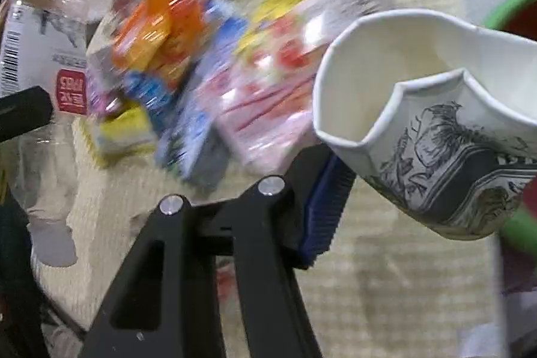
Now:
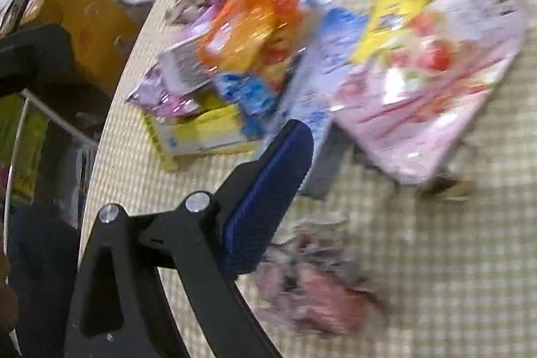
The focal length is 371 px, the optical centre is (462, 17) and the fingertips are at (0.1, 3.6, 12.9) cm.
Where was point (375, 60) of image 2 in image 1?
[239, 59]
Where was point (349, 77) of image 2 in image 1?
[216, 74]
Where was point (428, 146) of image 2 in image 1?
[280, 138]
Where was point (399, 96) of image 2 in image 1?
[257, 91]
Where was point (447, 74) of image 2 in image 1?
[303, 71]
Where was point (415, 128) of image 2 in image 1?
[271, 121]
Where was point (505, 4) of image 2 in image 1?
[367, 5]
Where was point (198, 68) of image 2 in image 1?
[115, 69]
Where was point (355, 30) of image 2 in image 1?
[242, 36]
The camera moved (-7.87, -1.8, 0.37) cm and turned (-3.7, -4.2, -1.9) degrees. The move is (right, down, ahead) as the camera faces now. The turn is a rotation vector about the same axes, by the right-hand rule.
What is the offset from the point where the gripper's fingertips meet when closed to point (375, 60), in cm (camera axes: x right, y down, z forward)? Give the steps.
Match in image 1: (239, 59)
Lens distortion: too large to triangulate
Depth: about 21.9 cm
Right of the camera: about -5.3 cm
Down from the camera: about 2.6 cm
Offset = (right, down, depth) - fingertips = (-5.3, 2.6, 21.9) - (0.1, 3.6, 12.9) = (-5.4, -1.0, 9.0) cm
Between the fingers? no
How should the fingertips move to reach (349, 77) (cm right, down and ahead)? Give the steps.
Match in image 1: (216, 74)
Lens distortion: too large to triangulate
Depth: about 21.3 cm
Right of the camera: about -6.8 cm
Down from the camera: about 3.6 cm
Offset = (right, down, depth) - fingertips = (-6.8, 3.6, 21.3) - (0.1, 3.6, 12.9) = (-6.9, 0.0, 8.4) cm
Between the fingers? no
